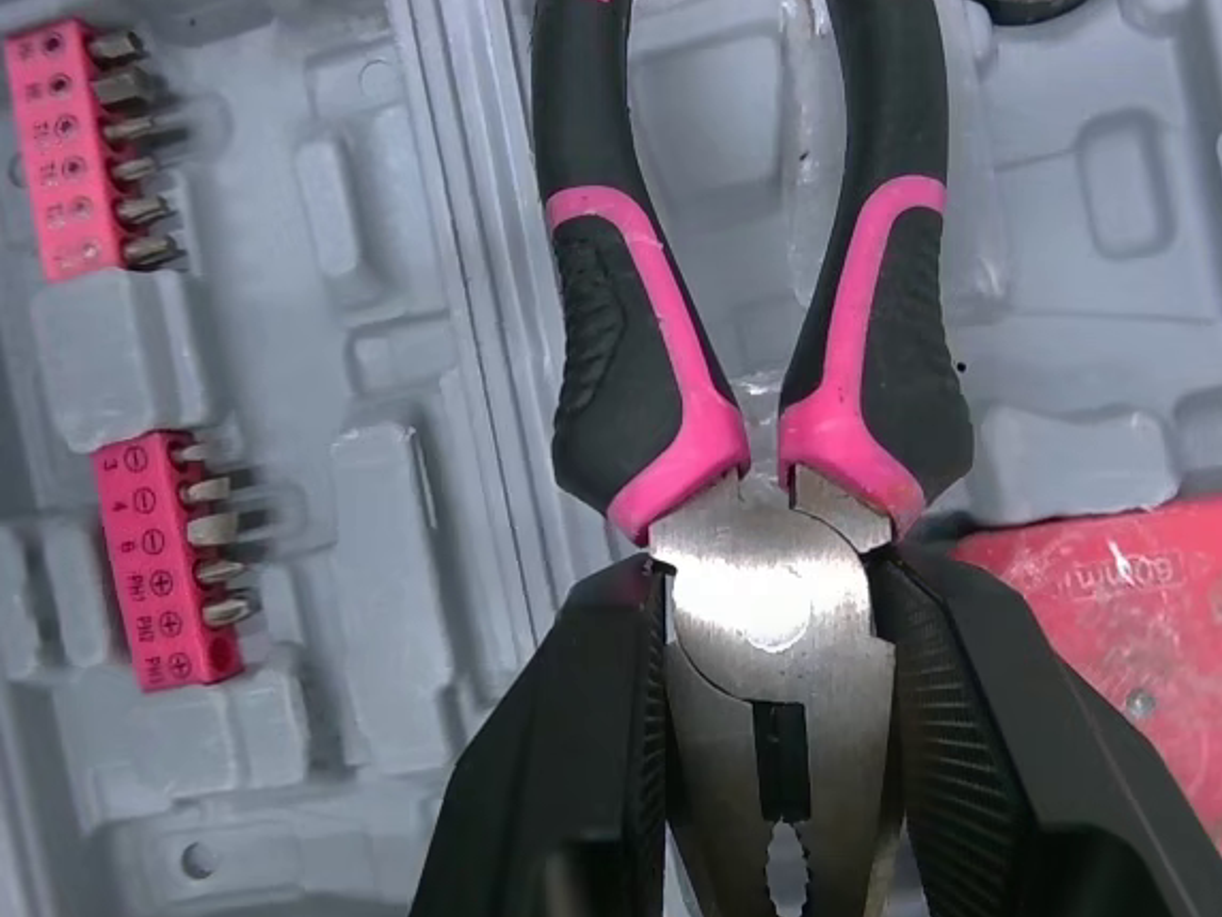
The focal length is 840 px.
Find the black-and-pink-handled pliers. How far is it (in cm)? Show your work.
Position in the image: (779, 664)
Edges: (579, 498), (960, 476)
Size in the image = √((960 - 579)² + (498 - 476)²) = 382 px
True size ≈ 4.1 cm
Depth = focal length × true size / size in the image = 840 × 4.1 / 382 = 9.0 cm
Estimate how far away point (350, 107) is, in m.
0.155
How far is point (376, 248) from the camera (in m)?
0.153
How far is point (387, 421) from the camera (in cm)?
14.6
